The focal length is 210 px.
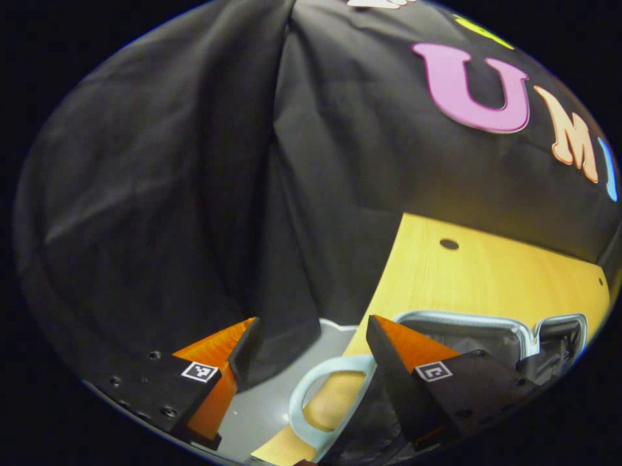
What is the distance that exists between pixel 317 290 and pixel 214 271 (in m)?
0.558

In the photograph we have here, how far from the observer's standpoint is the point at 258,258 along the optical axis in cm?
62.0

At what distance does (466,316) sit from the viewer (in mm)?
191

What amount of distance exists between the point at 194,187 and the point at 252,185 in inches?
6.73

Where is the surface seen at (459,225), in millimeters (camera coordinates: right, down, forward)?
(428, -28, 487)

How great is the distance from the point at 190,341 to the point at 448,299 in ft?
2.070

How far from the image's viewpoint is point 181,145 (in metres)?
0.323

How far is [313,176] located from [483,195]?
0.491 meters

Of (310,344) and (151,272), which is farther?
(310,344)

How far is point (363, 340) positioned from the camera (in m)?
0.245

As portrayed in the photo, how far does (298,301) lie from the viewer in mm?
793

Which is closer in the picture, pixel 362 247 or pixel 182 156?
pixel 182 156

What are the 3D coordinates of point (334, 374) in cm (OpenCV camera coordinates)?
(2.6, 18.8, 18.9)

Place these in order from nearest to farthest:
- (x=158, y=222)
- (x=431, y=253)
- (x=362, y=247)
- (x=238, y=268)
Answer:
1. (x=158, y=222)
2. (x=431, y=253)
3. (x=238, y=268)
4. (x=362, y=247)

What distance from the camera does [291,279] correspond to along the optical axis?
739mm

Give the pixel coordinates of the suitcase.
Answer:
(485,336)

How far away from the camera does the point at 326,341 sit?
35.95 inches

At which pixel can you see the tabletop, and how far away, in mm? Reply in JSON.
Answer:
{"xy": [485, 277], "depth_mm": 311}

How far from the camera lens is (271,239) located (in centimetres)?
63.7
